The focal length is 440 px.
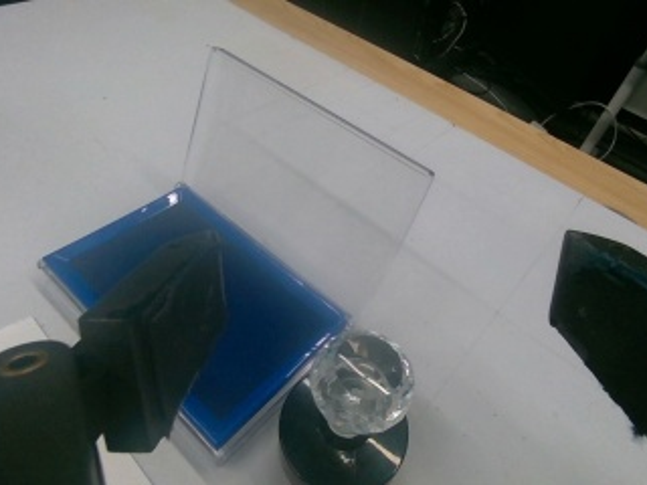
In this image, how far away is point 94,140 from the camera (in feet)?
1.028

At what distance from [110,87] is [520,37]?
5.631ft

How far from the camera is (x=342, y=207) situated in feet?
0.709

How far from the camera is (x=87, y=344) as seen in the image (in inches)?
2.59

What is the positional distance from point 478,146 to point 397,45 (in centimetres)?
132.0

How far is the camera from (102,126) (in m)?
0.325

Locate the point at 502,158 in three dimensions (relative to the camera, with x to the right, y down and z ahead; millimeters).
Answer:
(146, -68, 349)

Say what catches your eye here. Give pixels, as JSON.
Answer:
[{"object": "faceted clear knob", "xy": [360, 380]}]

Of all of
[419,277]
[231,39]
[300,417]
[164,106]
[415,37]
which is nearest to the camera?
[300,417]

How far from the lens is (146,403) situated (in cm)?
6.9

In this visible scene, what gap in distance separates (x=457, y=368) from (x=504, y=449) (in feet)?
0.138

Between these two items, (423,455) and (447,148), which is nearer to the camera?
(423,455)

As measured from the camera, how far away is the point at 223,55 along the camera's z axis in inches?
9.01

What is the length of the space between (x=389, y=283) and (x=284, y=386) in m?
0.092

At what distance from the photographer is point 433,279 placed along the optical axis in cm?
25.8

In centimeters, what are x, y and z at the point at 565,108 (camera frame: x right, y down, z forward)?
(90.3, -50.2, 157.7)

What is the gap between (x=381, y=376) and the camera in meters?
0.140

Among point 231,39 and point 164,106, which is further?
point 231,39
